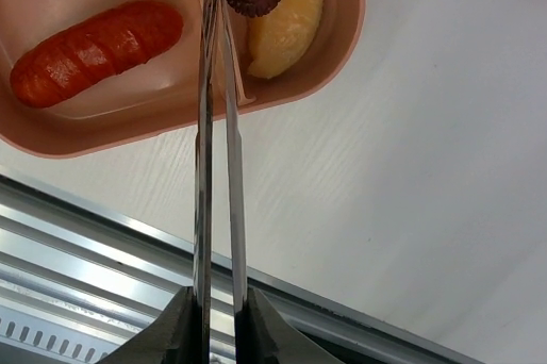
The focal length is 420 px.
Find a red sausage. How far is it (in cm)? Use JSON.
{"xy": [94, 52], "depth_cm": 19.3}
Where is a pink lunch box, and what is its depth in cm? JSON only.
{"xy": [147, 132], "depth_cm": 20.8}
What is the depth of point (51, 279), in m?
0.308
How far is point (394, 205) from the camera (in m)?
0.283
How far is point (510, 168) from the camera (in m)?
0.271
